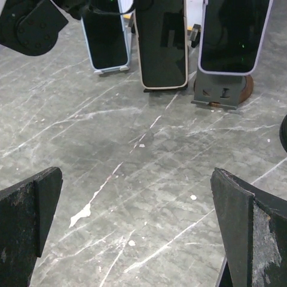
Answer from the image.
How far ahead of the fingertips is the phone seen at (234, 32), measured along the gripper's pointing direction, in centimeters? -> 22.5
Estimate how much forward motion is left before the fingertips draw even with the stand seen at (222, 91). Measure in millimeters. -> 225
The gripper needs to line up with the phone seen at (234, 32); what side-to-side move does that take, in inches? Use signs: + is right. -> 4.5
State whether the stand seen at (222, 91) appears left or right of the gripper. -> right
